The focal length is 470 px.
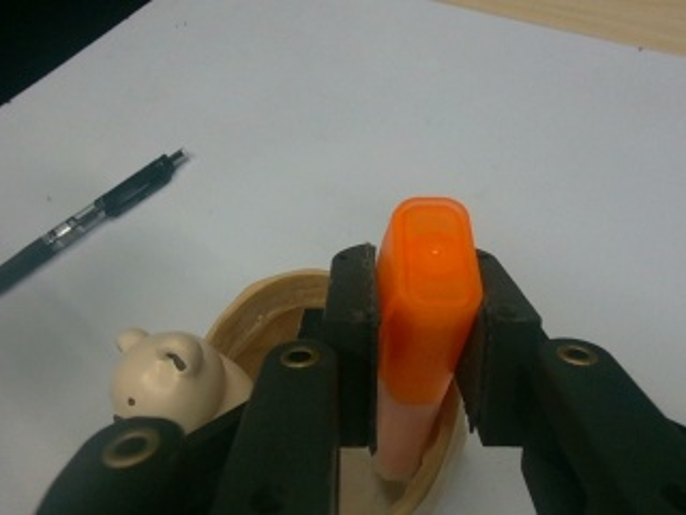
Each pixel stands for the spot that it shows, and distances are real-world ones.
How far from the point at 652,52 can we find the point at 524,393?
11.09 inches

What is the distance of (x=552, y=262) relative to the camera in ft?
0.676

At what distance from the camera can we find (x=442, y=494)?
0.167 metres

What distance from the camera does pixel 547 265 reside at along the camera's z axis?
20.6cm

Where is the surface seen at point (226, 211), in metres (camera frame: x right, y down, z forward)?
(-0.066, -0.026, 0.270)

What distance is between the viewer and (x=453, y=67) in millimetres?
295

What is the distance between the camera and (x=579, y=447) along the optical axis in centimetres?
5.4

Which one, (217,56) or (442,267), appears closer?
(442,267)

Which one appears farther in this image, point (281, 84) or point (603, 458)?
point (281, 84)

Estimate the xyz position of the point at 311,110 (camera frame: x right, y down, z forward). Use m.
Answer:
(-0.020, -0.095, 0.302)

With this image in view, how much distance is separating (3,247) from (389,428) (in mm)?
292

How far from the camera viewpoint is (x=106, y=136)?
337 mm

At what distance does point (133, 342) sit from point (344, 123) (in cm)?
20.6

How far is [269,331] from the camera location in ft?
0.493

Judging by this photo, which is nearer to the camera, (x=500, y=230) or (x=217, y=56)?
(x=500, y=230)

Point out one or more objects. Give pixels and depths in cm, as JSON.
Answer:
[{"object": "orange highlighter", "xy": [427, 282], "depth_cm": 8.0}, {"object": "black pen", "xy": [76, 228], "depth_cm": 28.0}, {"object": "tan bear-faced holder", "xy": [236, 322], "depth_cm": 14.1}]

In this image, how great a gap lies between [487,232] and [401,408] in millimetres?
146

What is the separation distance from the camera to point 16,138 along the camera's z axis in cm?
35.9
